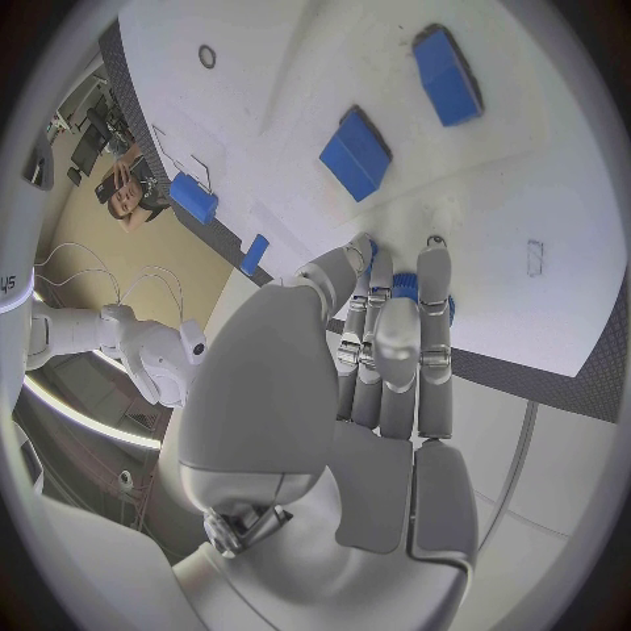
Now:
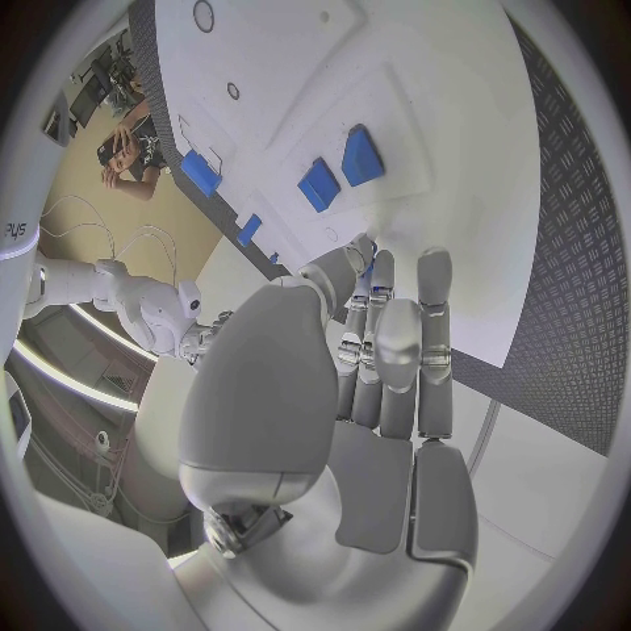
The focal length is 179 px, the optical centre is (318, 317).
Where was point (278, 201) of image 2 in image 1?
[286, 209]
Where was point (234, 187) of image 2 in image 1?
[231, 205]
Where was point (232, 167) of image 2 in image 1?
[224, 179]
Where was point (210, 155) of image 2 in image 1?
[196, 167]
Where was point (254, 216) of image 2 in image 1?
[259, 236]
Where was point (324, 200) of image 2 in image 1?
[369, 172]
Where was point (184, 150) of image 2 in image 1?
[172, 174]
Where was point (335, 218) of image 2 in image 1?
[374, 215]
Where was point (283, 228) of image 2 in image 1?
[296, 244]
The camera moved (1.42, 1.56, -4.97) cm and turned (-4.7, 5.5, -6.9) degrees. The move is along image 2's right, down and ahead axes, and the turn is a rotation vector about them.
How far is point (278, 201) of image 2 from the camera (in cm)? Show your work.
Match in image 1: (286, 209)
Lens distortion: too large to triangulate
Depth: about 17.6 cm
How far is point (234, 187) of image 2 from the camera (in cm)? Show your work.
Match in image 1: (231, 205)
Lens distortion: too large to triangulate
Depth: about 21.3 cm
